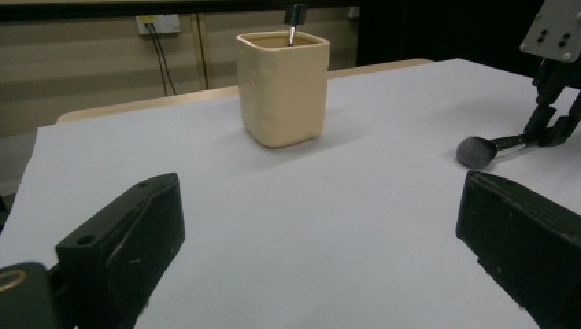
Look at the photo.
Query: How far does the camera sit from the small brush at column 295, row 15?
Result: About 33.9 centimeters
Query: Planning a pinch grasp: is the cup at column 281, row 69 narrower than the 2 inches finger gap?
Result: No
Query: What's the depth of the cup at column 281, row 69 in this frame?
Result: About 27.9 centimeters
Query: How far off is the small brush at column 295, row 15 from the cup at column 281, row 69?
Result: About 10.2 centimeters
